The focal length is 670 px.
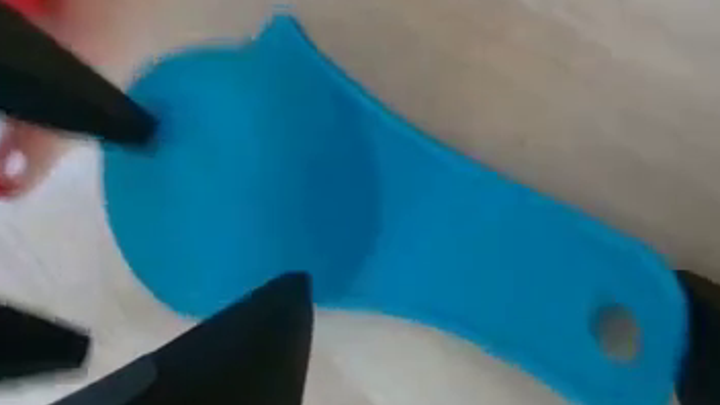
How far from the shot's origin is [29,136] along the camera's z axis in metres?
0.248

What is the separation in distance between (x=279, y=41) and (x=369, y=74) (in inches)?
0.95

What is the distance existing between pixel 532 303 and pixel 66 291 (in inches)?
7.48

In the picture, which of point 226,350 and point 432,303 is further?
point 432,303

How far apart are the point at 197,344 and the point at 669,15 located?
0.275 ft

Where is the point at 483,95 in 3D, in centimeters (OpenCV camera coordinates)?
(2.4, -2.0, 12.3)

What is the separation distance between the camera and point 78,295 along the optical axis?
0.243 metres

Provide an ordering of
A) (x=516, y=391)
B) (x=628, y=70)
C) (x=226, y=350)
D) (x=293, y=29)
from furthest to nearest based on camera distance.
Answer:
1. (x=293, y=29)
2. (x=516, y=391)
3. (x=628, y=70)
4. (x=226, y=350)

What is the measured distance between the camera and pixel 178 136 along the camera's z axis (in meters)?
0.138

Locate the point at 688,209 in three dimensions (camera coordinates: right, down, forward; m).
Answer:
(0.053, 0.001, 0.102)

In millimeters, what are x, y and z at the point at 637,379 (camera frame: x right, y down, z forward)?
(46, 30, 107)

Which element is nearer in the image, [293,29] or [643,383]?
[643,383]

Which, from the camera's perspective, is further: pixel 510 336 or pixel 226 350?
pixel 510 336

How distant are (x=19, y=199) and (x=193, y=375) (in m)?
0.223

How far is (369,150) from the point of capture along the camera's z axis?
138 mm

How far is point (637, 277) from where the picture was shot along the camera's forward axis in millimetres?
105

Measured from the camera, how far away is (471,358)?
13.5 cm

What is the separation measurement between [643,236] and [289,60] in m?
0.079

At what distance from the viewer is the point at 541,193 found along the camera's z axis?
0.389ft

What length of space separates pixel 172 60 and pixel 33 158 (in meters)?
0.136

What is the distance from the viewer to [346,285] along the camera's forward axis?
0.473ft

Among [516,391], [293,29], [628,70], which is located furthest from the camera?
[293,29]

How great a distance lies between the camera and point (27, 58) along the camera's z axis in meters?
0.126
